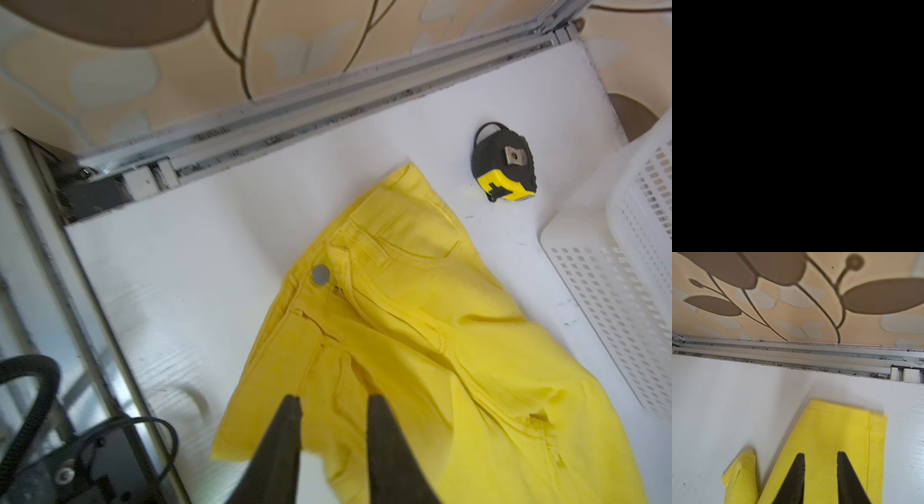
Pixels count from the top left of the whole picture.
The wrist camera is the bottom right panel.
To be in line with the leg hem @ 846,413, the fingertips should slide 41 millimeters right.
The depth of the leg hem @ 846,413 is 229 millimeters.
